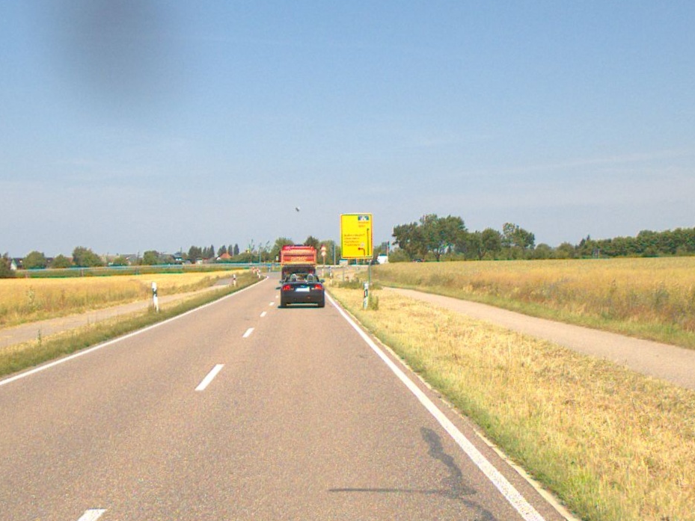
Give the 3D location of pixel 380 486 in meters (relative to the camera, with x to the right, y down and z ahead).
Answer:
(0.23, 1.52, 8.50)

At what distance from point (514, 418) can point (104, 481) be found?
4785 mm

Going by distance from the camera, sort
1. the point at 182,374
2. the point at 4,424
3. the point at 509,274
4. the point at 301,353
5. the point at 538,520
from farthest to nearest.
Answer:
1. the point at 509,274
2. the point at 301,353
3. the point at 182,374
4. the point at 4,424
5. the point at 538,520

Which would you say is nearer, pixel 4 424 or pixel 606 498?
pixel 606 498

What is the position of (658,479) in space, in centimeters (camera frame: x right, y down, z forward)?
(226, 152, 878)

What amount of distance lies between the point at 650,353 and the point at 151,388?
36.7ft

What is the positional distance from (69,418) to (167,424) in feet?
4.31

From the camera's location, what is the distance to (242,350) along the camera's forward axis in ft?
74.6

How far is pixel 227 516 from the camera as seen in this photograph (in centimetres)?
757

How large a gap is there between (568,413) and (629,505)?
5436mm

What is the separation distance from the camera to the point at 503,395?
14413mm

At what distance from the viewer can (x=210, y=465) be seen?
9.50 metres

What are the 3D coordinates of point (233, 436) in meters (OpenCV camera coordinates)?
(-1.04, 1.53, 10.97)

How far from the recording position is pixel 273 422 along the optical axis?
12.0 meters

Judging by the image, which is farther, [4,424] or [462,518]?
[4,424]

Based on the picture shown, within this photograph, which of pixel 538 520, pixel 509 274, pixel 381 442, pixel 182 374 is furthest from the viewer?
pixel 509 274

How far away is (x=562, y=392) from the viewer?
1559 centimetres

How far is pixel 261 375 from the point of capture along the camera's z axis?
1728cm

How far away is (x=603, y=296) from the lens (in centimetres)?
3806

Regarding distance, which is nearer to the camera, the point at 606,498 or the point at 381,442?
the point at 606,498

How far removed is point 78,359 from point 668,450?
42.1 ft

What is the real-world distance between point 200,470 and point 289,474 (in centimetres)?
73

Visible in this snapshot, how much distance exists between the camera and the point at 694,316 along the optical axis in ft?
96.8
